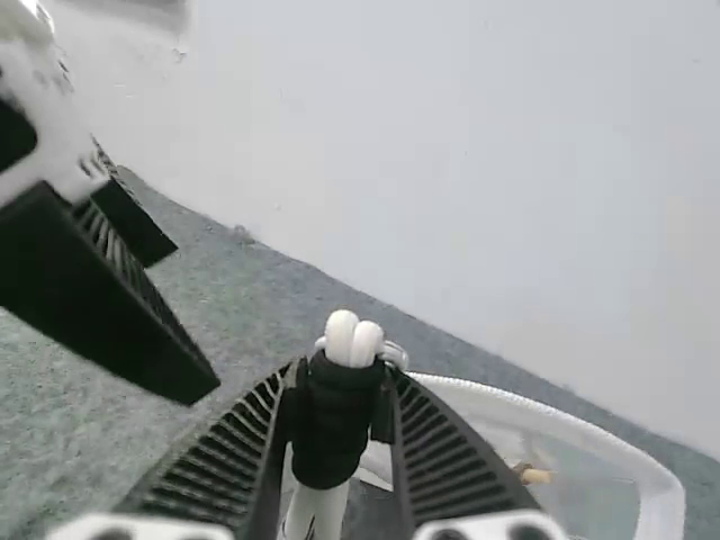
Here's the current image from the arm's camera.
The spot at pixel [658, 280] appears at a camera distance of 0.402 m.
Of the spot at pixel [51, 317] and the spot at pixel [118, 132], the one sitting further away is the spot at pixel [118, 132].
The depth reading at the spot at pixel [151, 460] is 0.299 m.
